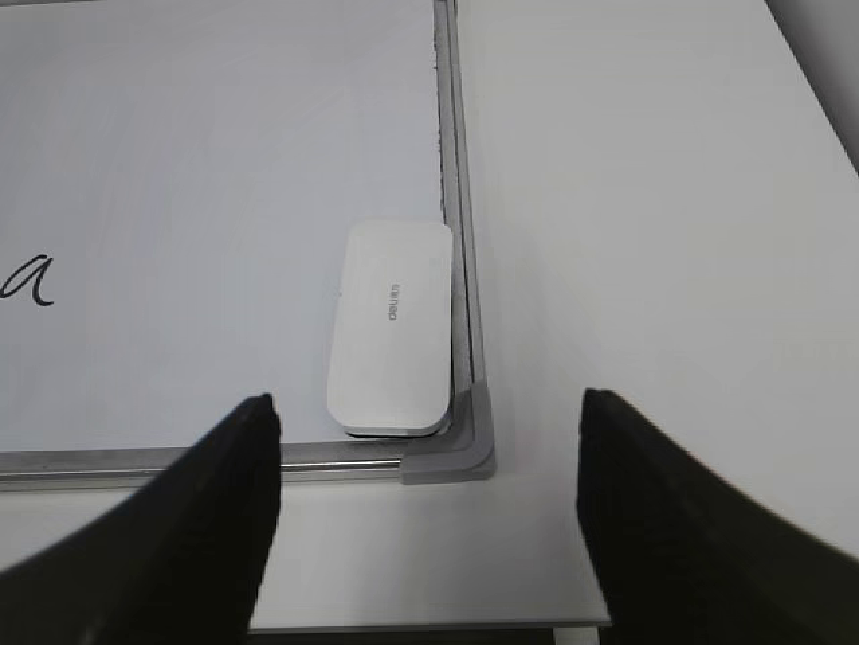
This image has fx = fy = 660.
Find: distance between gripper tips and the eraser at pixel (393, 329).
Something like 23.3 cm.
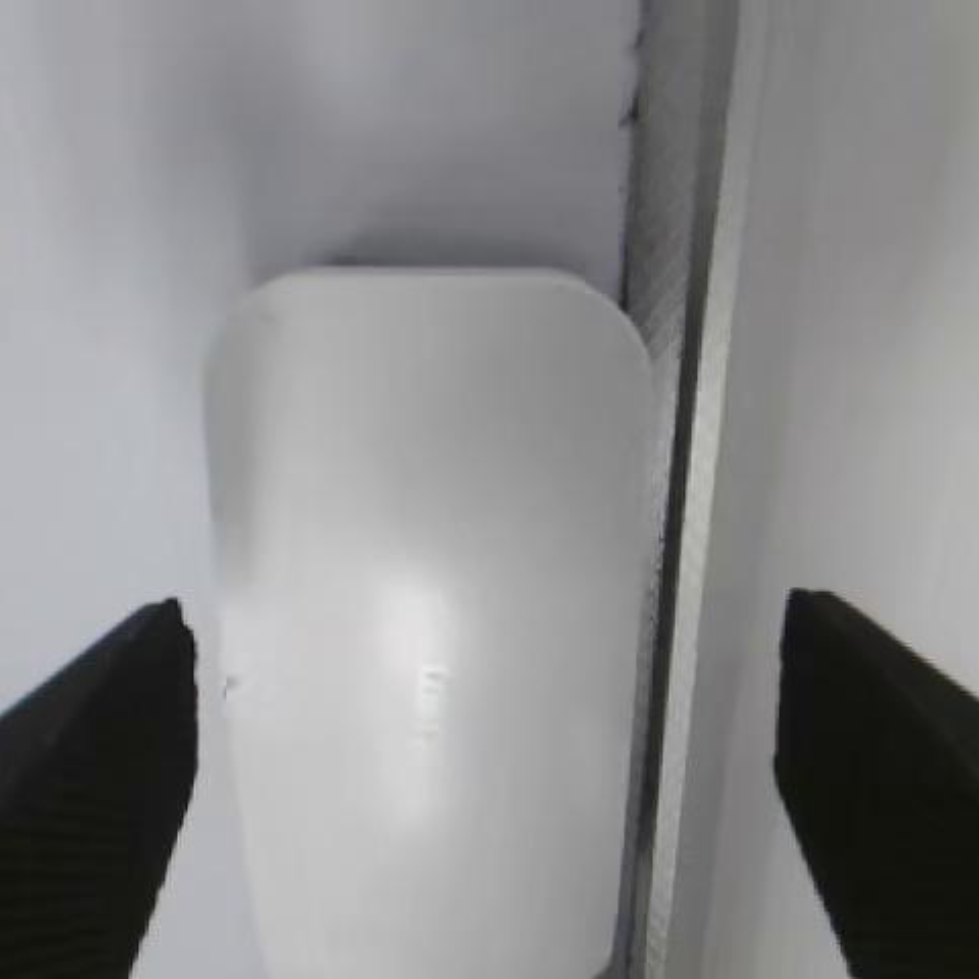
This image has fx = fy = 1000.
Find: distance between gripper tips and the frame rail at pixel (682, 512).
Something like 6.3 cm.
